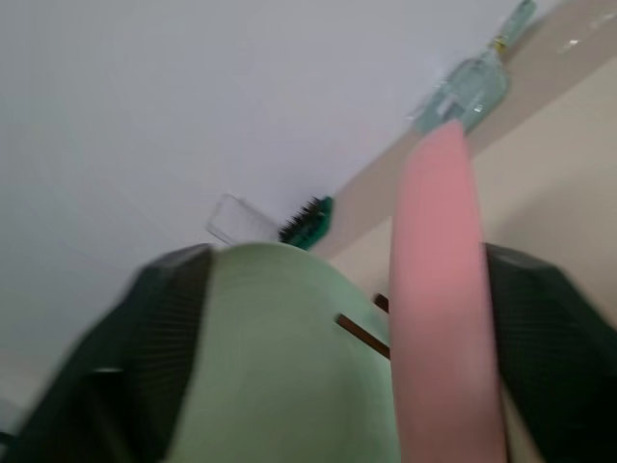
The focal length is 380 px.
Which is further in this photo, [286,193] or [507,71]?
[286,193]

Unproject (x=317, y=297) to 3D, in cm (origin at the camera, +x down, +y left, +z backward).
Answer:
(4.1, -0.9, -23.7)

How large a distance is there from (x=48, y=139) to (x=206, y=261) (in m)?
0.868

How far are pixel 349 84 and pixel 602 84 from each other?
35.7 cm

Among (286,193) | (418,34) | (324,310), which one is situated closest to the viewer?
(324,310)

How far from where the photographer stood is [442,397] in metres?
0.075

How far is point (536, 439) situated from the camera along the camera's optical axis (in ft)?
0.233

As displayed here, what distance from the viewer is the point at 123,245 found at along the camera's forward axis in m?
0.911

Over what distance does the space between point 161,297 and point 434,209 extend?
0.223 feet

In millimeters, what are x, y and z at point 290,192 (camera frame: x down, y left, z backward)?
(-79, 26, -774)

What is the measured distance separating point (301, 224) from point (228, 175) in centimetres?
18.4

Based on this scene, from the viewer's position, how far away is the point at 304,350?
236 mm

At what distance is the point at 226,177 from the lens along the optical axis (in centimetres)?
76.9

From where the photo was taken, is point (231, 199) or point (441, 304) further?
point (231, 199)

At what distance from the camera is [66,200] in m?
0.852

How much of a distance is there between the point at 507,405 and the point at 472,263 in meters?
0.030

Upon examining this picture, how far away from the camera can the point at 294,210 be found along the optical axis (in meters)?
0.800

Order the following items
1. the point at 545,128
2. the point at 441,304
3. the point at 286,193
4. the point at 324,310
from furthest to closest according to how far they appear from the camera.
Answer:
the point at 286,193 → the point at 545,128 → the point at 324,310 → the point at 441,304

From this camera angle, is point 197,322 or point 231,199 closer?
point 197,322

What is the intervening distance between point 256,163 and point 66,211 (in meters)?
0.482

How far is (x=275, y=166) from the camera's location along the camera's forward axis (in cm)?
74.2

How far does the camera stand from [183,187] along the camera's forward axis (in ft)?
2.622

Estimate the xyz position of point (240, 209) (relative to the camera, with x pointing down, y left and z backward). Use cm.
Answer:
(-4.6, 13.2, -80.2)
